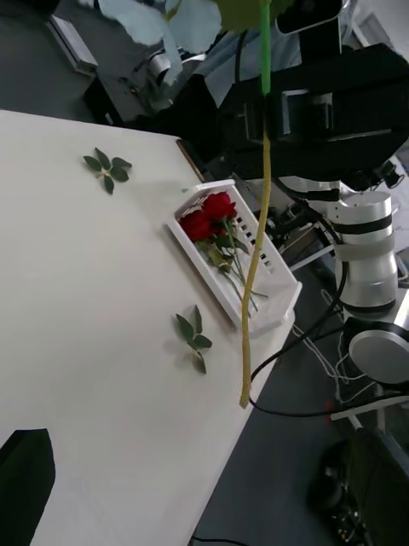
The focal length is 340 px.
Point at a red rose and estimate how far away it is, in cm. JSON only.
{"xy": [215, 207], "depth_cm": 78.0}
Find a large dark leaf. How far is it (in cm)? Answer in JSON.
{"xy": [101, 156], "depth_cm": 72.8}
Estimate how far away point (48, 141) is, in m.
0.631
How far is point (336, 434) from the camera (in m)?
2.581
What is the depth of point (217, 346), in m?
0.717
